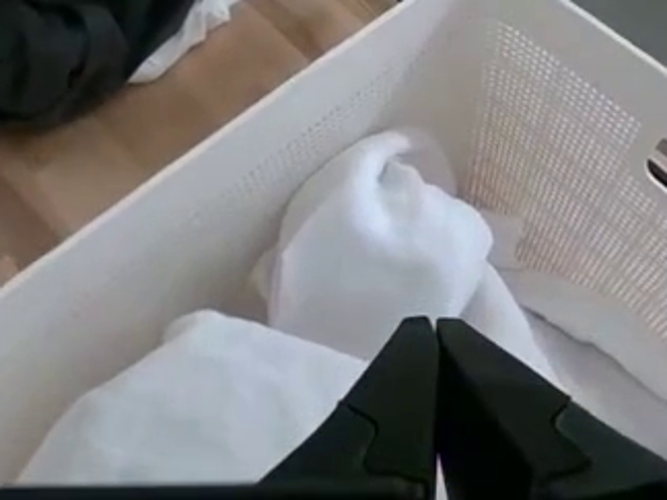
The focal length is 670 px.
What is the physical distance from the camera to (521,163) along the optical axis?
0.350m

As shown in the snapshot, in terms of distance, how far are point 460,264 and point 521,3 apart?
0.398ft

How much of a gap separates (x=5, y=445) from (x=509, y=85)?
0.897ft

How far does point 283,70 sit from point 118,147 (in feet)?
0.457

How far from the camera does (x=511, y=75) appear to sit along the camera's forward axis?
315mm

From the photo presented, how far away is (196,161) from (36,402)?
117mm

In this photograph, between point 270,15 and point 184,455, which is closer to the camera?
point 184,455

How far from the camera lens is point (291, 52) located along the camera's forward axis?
0.538 meters

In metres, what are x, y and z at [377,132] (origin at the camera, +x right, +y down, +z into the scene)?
(0.021, -0.055, 0.314)

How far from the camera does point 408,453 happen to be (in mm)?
64

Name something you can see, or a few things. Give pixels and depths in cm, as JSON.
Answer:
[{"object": "basket", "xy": [612, 105], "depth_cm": 27.7}, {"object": "white clothes", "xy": [367, 262], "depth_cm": 25.0}]

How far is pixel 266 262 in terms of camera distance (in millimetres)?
306

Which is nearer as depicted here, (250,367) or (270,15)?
(250,367)

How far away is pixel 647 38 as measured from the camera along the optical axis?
1560mm

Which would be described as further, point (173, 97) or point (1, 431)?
point (173, 97)

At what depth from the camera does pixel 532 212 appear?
0.370 m

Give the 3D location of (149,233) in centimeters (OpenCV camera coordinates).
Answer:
(-7.0, -0.6, 25.9)

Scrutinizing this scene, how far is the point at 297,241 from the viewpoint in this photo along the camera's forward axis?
26.7 centimetres
